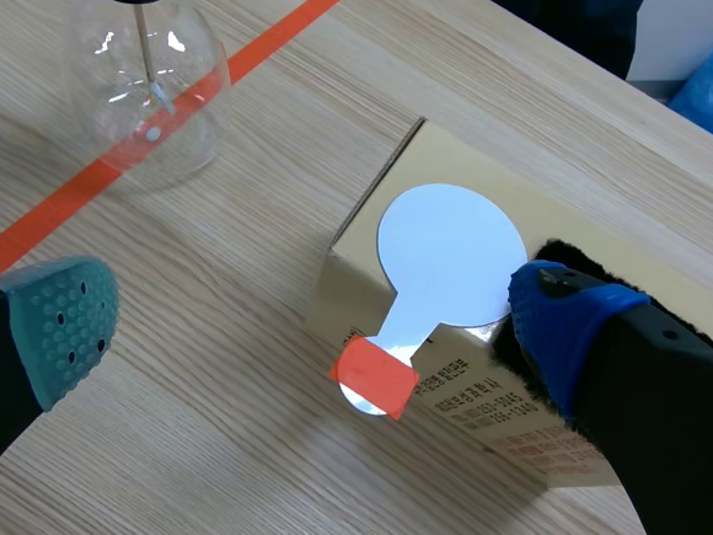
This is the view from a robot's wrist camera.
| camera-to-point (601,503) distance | 28.4cm |
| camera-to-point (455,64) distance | 42.0cm |
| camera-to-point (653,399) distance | 7.3cm |
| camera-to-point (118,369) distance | 26.3cm |
